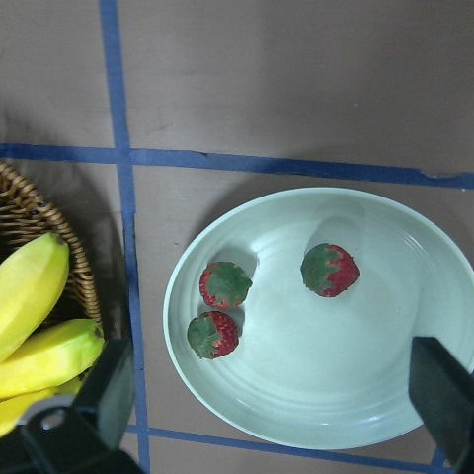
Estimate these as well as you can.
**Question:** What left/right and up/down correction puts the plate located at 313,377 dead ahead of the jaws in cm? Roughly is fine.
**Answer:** Needs 4 centimeters right and 10 centimeters down to point at the plate.

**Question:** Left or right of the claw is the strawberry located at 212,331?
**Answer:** Should be left.

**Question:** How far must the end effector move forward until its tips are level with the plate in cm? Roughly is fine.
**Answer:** Close to 15 centimeters.

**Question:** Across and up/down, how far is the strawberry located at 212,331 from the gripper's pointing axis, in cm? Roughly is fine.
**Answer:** The in-plane displacement from the gripper axis to the strawberry located at 212,331 amounts to 3 centimeters left and 5 centimeters down.

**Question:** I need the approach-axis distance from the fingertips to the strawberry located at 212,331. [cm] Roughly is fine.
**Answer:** 13 centimeters ahead.

